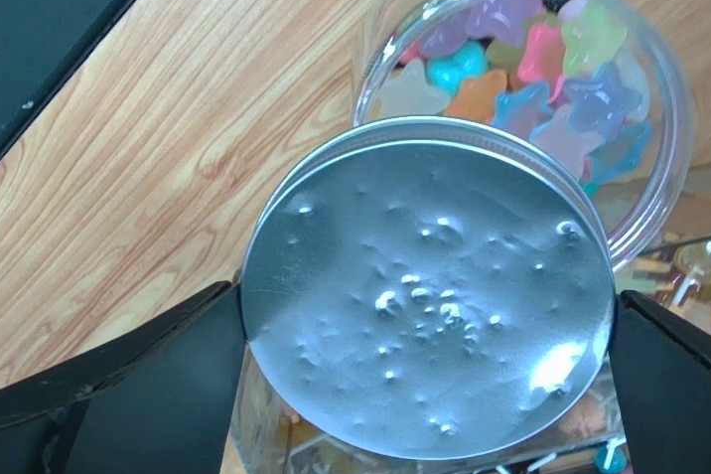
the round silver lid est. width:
0.077 metres
